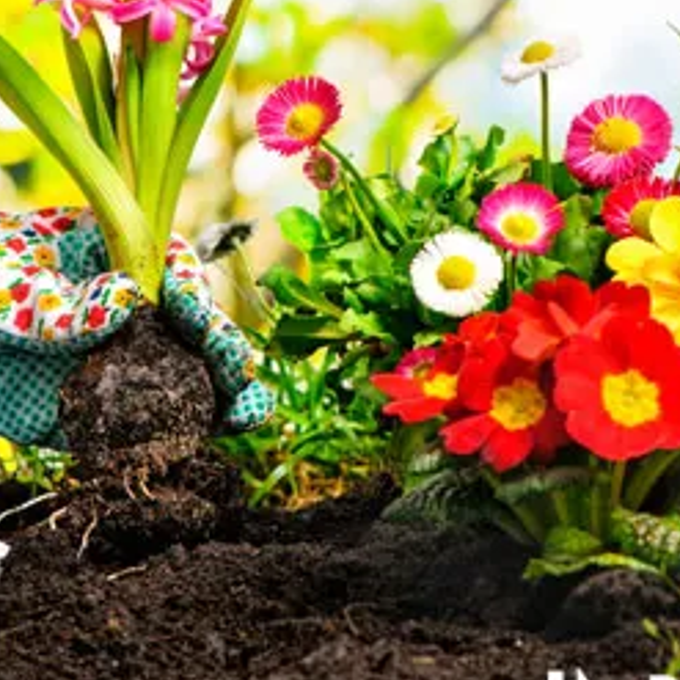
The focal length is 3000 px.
The plant root ball — depth (inches)?
Answer:
44.3 inches.
How far from the camera would you say the hyacinth flower spike is (inches)?
Answer:
44.4 inches.
What's the z-distance of pixel (334, 585) from the camera (inches)?
Answer:
40.6 inches.
From the camera's viewpoint, is pixel (397, 317) closer in than pixel (645, 593)?
Answer:
No.
What depth would a depth sensor at the camera report for pixel (81, 430) (inches)?
Answer:
44.8 inches.
Distance between the plant root ball at (136, 392) and the hyacinth flower spike at (150, 20) please
In inches, please.
Answer:
5.5 inches.
How far is pixel (81, 430) located from pixel (397, 317) (inches)?
Answer:
5.0 inches.
I need the actual distance from pixel (645, 593) to pixel (334, 585), not the on-screen one. In inches, please.
Answer:
5.1 inches.
